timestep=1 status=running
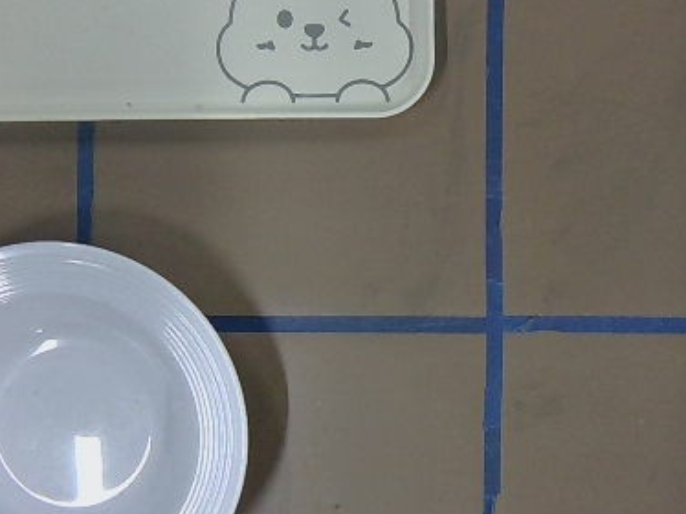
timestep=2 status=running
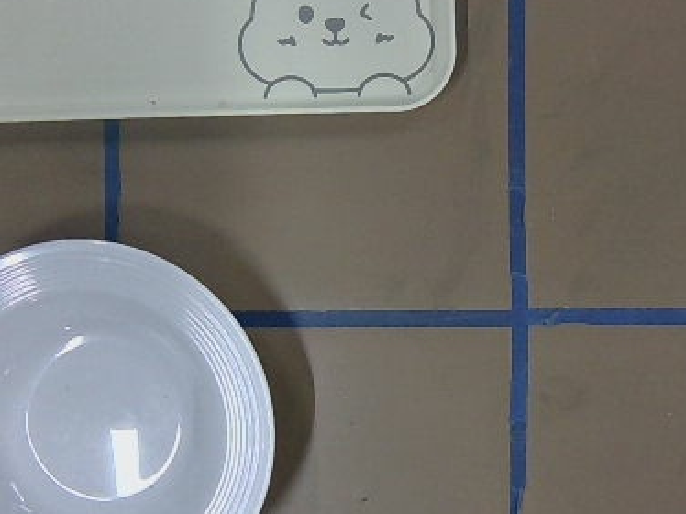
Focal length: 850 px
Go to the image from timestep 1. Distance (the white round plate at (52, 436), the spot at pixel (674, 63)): 0.431 m
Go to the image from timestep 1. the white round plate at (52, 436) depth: 0.530 m
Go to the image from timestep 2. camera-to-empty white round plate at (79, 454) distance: 0.536 m
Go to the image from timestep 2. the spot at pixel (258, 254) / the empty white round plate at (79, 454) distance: 0.160 m
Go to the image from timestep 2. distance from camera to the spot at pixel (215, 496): 0.503 m
